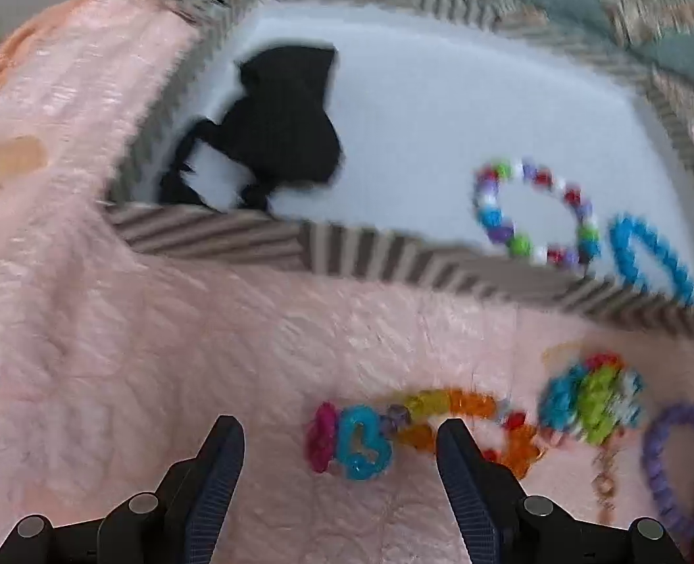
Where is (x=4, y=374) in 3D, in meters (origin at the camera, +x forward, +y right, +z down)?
(0.103, -0.122, 0.028)

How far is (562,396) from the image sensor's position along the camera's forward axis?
136 mm

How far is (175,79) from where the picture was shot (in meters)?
0.17

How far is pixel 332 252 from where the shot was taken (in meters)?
0.14

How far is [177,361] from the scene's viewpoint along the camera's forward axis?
135mm

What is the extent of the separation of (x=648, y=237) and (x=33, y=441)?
309 millimetres

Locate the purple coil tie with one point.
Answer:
(679, 466)

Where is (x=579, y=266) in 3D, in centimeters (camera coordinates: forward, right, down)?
(17.0, 11.0, -1.0)

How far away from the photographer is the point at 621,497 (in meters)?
0.12

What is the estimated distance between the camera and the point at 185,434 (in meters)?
0.12

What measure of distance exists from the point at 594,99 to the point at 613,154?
6.8 cm

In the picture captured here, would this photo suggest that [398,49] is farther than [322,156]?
Yes

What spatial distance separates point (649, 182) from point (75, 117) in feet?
1.27

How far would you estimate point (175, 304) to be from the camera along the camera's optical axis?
0.478 feet

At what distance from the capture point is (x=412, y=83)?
0.23 metres

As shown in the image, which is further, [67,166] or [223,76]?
[223,76]

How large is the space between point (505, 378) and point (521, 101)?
19.0 centimetres
